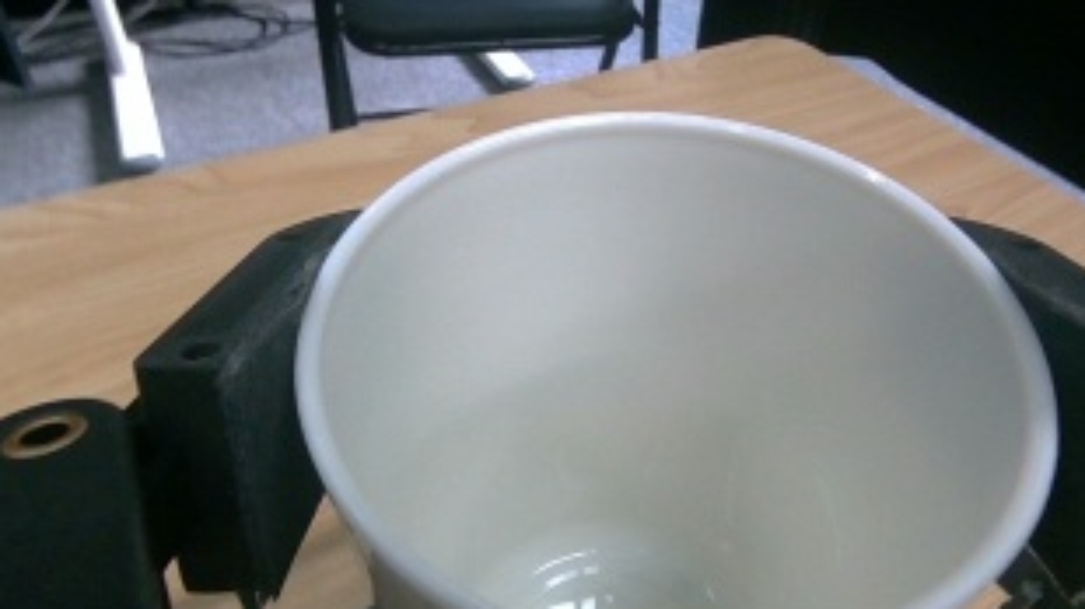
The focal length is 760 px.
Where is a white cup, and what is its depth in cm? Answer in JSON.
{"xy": [673, 390], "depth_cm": 11.3}
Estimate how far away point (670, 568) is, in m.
0.128
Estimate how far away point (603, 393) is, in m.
0.115
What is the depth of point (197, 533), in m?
0.070
